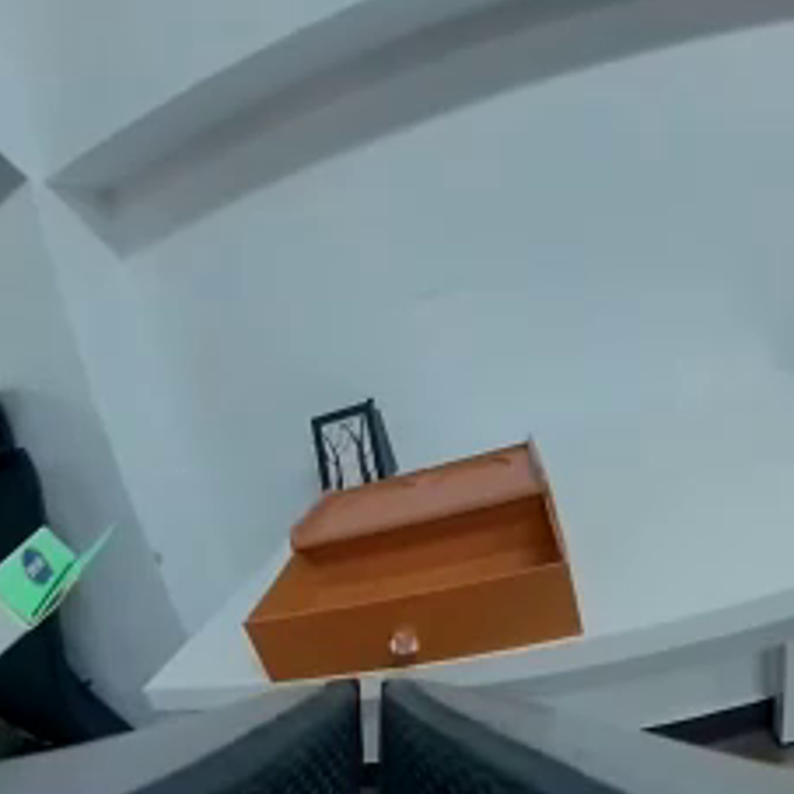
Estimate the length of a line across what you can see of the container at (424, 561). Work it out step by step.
True span: about 28.1 cm
Opposite edges: (248, 615), (561, 537)
Span in the image = sqrt((561 - 248)^2 + (615 - 537)^2) = 323 px
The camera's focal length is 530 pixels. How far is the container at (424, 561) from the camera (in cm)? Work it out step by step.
Depth = focal length * true span / span in the image = 530 * 28.1 / 323 = 46.1 cm
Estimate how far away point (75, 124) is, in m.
0.85
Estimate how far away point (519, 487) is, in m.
0.47
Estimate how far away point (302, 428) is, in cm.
102.5
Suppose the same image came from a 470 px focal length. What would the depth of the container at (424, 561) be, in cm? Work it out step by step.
Depth = focal length * true span / span in the image = 470 * 28.1 / 323 = 40.9 cm
